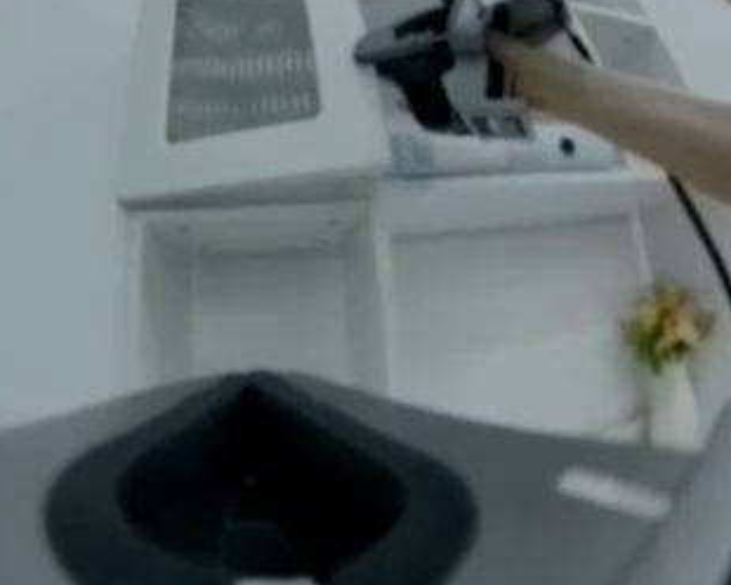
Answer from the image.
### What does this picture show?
A blurry view of a white shelving unit with a vase of flowers, a robot arm or gripper device near its top, and a dark grey object in the foreground.

### For this image, determine the depth of point column 550, row 222. Round it.
0.69 m.

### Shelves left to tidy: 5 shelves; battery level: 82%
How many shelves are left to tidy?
There are 5 shelves left to tidy.

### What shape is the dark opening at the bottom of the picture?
Roughly a rounded triangle

### Along the viewing direction, how far away is point column 22, row 88? Round it.
It's 0.49 m away.

### How much distance separates the camera from the door at column 246, row 41? Round it.
I'd say 0.35 m.

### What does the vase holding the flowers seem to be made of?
White ceramic, or something similar

### Tell me how far into the scene point column 366, row 135 sits, measured from the camera. Round it.
Estimated at 0.32 m.

